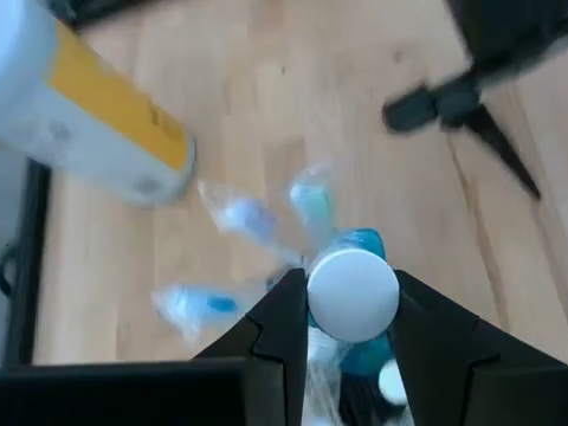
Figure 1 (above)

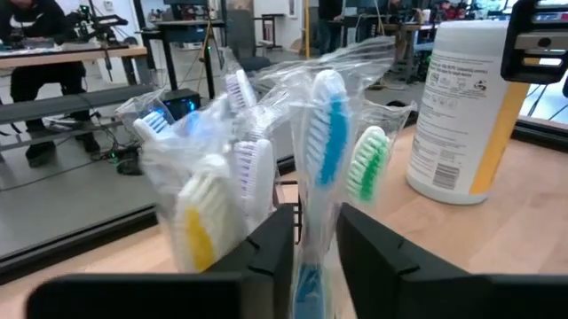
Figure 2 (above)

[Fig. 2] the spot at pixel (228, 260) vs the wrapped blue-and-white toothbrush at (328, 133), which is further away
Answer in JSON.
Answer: {"result": "wrapped blue-and-white toothbrush at (328, 133)"}
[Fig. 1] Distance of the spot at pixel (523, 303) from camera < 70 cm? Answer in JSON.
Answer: {"result": true}
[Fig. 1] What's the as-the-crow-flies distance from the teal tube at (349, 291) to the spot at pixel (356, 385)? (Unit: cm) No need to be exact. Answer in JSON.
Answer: {"result_cm": 26}
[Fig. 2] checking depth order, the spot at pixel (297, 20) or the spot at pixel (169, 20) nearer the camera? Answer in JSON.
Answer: {"result": "spot at pixel (169, 20)"}
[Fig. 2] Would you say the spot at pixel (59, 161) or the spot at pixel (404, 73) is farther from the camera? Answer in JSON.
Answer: {"result": "spot at pixel (404, 73)"}
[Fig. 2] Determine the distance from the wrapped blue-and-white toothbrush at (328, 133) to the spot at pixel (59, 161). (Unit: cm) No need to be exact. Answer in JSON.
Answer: {"result_cm": 288}
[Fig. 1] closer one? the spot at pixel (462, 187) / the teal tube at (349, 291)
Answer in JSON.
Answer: {"result": "teal tube at (349, 291)"}
